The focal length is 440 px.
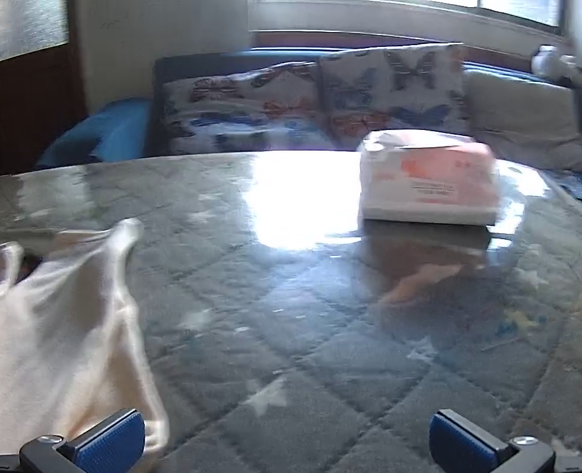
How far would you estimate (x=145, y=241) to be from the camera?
1.089 ft

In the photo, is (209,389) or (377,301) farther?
(377,301)

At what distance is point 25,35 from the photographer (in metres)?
1.920

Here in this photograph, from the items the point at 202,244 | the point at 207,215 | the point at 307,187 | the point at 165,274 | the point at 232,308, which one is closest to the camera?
the point at 232,308

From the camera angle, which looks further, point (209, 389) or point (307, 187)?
point (307, 187)

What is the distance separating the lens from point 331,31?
2.074 m

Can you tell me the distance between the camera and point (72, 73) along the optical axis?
182.5 cm

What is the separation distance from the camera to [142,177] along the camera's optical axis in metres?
0.462

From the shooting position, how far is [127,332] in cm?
21.7

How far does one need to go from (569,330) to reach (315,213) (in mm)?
220

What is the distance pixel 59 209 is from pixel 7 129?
2122mm

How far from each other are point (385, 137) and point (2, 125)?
7.723ft

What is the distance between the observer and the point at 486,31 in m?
2.332

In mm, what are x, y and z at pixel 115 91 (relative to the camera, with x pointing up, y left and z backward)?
(683, 782, -1818)

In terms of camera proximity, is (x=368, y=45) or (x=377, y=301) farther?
(x=368, y=45)

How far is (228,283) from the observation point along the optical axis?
278 mm

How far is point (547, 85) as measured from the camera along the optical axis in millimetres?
1706

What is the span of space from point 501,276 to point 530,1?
300.5 cm

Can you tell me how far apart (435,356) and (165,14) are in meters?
1.929

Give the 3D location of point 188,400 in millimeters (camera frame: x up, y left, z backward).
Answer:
(-75, 48, -190)

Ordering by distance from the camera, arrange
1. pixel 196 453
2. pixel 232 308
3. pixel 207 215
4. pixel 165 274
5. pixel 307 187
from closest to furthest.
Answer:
pixel 196 453, pixel 232 308, pixel 165 274, pixel 207 215, pixel 307 187

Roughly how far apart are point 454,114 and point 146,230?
1.660 metres

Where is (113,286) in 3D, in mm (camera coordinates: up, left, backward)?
(-26, 103, -240)
